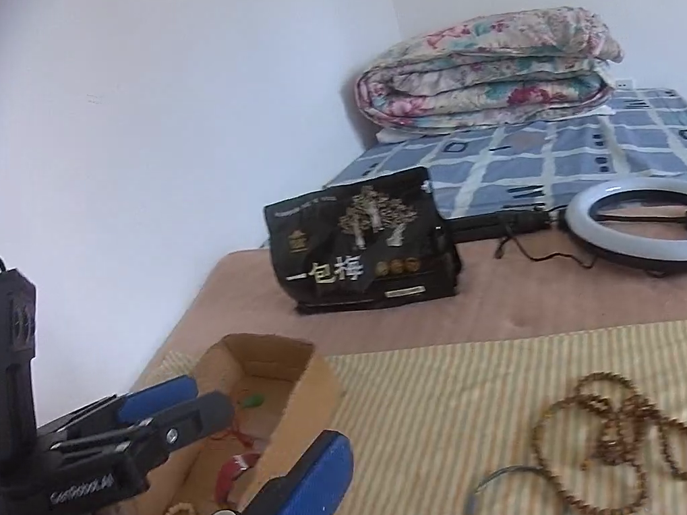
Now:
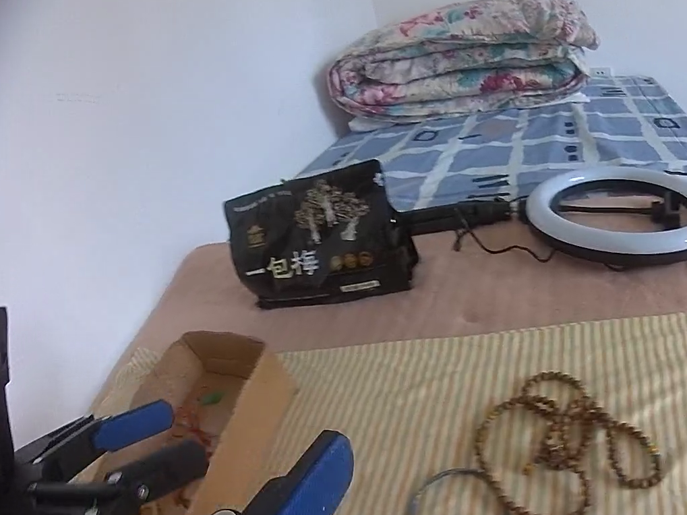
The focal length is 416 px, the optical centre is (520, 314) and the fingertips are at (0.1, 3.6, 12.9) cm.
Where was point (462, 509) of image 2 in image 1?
[521, 506]
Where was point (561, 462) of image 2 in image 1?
[617, 456]
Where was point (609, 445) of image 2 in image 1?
[661, 440]
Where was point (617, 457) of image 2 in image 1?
[670, 451]
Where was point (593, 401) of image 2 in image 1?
[645, 399]
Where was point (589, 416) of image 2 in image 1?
[641, 413]
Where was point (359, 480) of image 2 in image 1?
[412, 480]
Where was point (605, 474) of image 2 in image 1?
[659, 468]
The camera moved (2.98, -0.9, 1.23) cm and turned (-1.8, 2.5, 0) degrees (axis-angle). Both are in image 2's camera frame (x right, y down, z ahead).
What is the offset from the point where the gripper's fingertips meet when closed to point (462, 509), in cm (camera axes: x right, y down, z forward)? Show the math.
In image 1: (521, 506)
Lens distortion: too large to triangulate
Depth by eye ≈ 26.8 cm
Right of the camera ≈ -4.1 cm
Down from the camera ≈ 13.8 cm
From the fingertips = (right, down, depth) − fingertips = (-4.1, 13.8, 26.8) − (0.1, 3.6, 12.9) = (-4.2, 10.2, 13.9) cm
Between the fingers? no
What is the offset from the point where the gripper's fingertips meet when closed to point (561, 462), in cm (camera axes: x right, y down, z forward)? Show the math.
In image 1: (617, 456)
Lens distortion: too large to triangulate
Depth by eye ≈ 28.5 cm
Right of the camera ≈ 3.0 cm
Down from the camera ≈ 10.6 cm
From the fingertips = (right, down, depth) − fingertips = (3.0, 10.6, 28.5) − (0.1, 3.6, 12.9) = (2.9, 7.0, 15.6) cm
Between the fingers? no
